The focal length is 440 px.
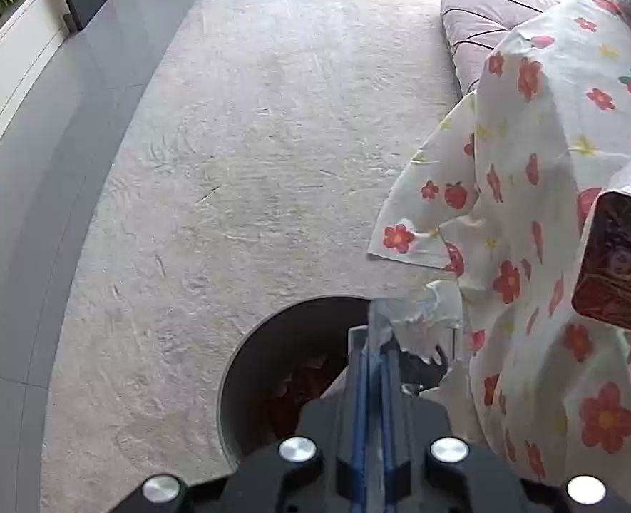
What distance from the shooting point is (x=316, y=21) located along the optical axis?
3.674 feet

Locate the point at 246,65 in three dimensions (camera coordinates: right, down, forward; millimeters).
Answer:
(-186, -480, 1032)

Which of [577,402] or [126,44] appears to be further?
[126,44]

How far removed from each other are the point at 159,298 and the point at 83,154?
1.578 feet

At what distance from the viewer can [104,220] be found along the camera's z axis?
0.84m

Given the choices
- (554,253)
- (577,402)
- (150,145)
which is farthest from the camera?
(150,145)

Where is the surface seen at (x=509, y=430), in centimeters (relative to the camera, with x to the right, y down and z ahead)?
(23.4, 21.7, 47.2)

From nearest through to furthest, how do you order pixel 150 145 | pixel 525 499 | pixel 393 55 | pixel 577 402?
pixel 525 499, pixel 577 402, pixel 150 145, pixel 393 55

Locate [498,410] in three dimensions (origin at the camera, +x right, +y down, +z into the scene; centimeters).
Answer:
(24.4, 21.3, 53.4)

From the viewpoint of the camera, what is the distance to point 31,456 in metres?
0.62

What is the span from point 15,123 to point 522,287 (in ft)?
4.57

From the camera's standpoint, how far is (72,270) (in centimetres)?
79.4

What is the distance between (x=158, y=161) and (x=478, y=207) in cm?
66.3

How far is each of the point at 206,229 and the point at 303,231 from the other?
185mm

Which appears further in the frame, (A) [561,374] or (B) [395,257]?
(B) [395,257]

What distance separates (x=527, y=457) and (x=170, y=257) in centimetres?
66.2

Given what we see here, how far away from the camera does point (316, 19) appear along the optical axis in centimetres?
112.4

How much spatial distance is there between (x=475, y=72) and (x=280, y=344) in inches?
28.21

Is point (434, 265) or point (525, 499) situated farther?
point (434, 265)

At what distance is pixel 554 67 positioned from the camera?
398 mm

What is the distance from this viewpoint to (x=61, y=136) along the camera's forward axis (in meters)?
1.00

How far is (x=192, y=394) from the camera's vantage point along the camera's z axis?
26.01 inches

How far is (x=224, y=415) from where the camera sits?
1.244 feet
